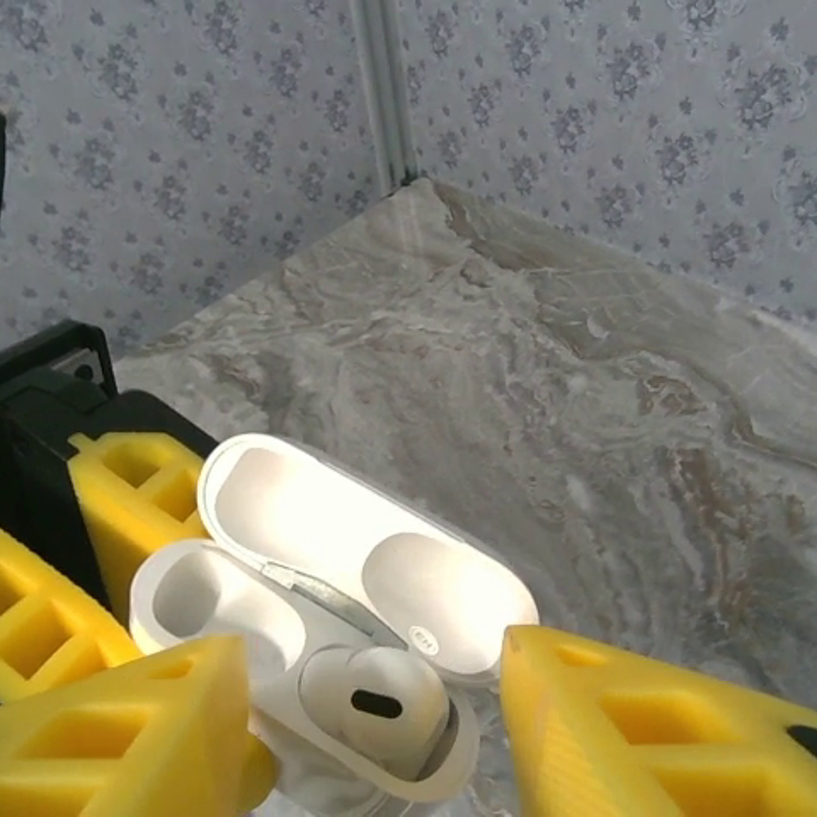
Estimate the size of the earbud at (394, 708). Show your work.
Actual size ~ 2.2 cm
Endpoints: (313, 657), (439, 737)
Size in the image = sqrt((439 - 313)**2 + (737 - 657)**2) = 149 px
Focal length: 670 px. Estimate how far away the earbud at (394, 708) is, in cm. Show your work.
Distance from the camera = focal length * actual size / size in the image = 670 * 2.2 / 149 = 9.9 cm
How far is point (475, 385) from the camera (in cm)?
57.0
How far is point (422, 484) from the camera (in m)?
0.51
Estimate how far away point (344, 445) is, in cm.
54.9
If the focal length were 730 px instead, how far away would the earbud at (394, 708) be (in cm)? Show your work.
Distance from the camera = focal length * actual size / size in the image = 730 * 2.2 / 149 = 10.8 cm
